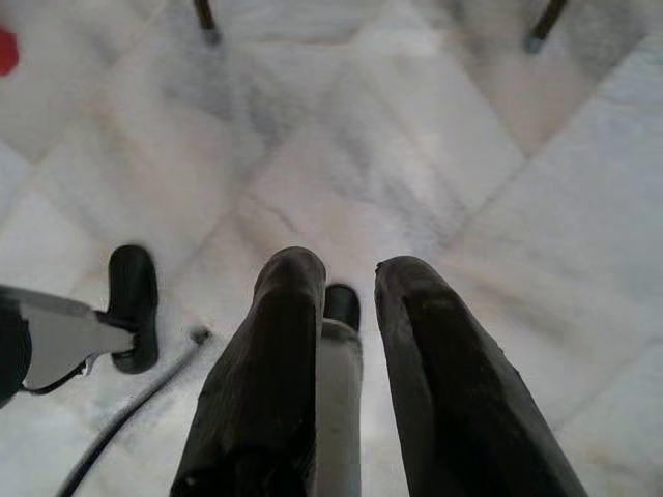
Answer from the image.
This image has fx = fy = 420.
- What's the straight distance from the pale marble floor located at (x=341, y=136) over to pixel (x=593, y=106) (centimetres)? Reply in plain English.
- About 37.0 centimetres, straight-line.
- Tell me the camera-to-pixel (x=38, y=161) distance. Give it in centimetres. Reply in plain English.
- Pixel (x=38, y=161) sits about 64.0 centimetres away.
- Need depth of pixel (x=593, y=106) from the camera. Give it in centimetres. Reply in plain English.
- The camera is 60.6 centimetres from pixel (x=593, y=106).
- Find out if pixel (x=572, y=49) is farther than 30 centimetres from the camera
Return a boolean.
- true
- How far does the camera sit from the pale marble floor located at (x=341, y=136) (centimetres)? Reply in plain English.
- Somewhere near 61.9 centimetres.
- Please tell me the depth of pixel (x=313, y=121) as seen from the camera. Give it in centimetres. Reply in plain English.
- Somewhere near 61.9 centimetres.
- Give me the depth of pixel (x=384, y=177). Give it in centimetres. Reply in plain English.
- About 62.0 centimetres from the camera.
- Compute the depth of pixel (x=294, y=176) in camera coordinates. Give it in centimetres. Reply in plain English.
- Looks like 62.5 centimetres.
